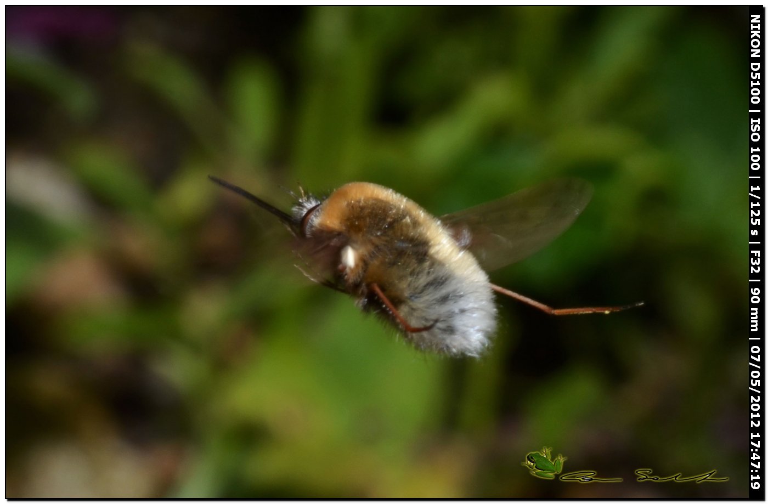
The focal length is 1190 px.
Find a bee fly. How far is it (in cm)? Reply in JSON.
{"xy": [427, 255], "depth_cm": 5.0}
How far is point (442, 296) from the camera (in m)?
0.050
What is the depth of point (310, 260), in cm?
5.0
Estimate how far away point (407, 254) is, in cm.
5.0
